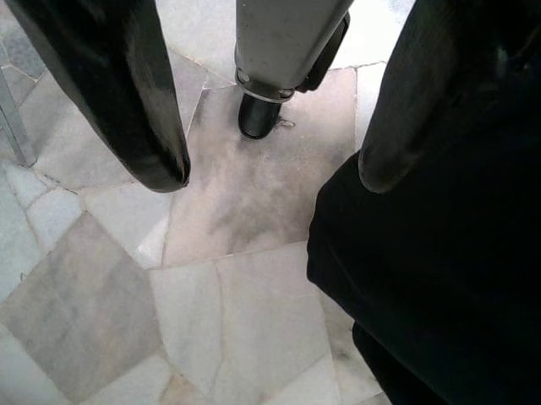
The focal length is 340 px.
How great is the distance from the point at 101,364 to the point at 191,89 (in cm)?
56.1

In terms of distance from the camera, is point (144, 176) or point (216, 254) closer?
point (144, 176)

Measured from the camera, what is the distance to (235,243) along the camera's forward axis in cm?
65.4

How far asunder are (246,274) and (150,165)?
59.8 cm

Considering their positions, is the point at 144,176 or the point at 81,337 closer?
the point at 144,176

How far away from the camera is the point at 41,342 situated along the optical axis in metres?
0.64

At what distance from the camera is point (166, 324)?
0.65 meters

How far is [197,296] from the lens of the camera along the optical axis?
655mm

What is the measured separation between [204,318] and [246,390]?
0.17m

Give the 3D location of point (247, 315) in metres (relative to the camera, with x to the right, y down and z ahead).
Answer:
(-0.042, 0.215, 0.665)

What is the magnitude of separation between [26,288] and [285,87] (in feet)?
2.00

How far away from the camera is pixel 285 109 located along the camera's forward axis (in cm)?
64.5

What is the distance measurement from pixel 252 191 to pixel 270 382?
0.39m

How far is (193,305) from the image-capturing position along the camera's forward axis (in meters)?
0.66

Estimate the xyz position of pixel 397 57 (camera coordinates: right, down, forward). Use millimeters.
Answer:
(32, -37, 82)

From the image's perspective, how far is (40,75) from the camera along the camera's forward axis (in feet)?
2.00

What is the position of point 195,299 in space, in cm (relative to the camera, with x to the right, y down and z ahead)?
(-14.2, 17.8, 65.5)

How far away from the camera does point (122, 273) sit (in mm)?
643

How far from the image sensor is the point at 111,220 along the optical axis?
636 mm

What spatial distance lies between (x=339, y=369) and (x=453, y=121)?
719 mm

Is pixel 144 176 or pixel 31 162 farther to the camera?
pixel 31 162
